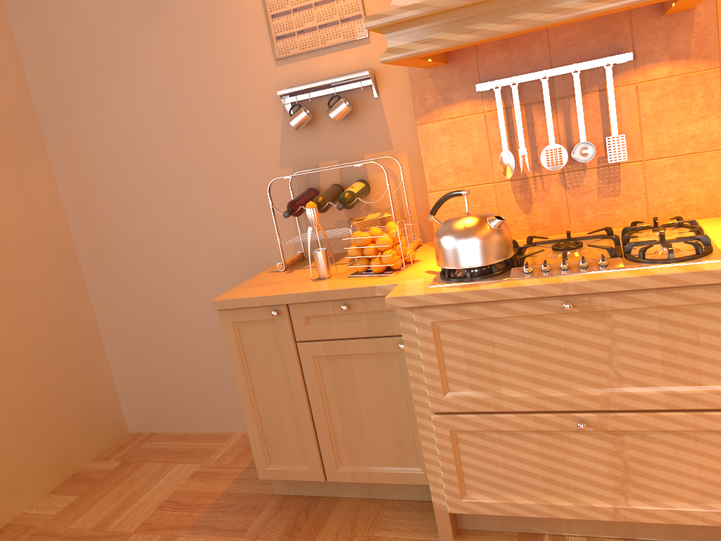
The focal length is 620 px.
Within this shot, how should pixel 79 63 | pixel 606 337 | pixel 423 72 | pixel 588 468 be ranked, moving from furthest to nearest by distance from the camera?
pixel 79 63 → pixel 423 72 → pixel 588 468 → pixel 606 337

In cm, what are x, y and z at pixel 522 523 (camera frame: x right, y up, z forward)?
(53, -83, 205)

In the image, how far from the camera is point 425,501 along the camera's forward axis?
233 cm

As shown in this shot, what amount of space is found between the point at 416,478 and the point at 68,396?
1.89m

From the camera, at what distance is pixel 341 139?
8.54ft

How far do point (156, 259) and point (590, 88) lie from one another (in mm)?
2117

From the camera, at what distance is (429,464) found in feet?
6.66

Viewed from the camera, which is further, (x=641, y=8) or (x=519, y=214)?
(x=519, y=214)

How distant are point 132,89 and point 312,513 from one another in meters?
2.03

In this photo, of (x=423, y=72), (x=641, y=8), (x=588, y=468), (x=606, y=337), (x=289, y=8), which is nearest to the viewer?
(x=606, y=337)

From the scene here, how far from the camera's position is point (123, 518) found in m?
2.61

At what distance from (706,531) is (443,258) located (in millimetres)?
1122

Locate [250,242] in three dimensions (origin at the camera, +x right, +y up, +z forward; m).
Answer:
(-0.51, 0.13, 2.89)

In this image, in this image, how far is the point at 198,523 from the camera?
248cm

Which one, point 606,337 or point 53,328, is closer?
point 606,337

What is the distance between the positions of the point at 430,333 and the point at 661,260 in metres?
0.67

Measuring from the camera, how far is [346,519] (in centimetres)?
232

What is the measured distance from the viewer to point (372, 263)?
2.18 m

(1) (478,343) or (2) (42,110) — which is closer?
(1) (478,343)

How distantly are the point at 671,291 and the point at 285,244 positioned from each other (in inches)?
65.9

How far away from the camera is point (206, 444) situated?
10.3 ft

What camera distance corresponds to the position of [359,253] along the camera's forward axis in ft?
7.24

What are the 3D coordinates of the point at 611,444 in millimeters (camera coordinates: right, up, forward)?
(722, -501, 1796)
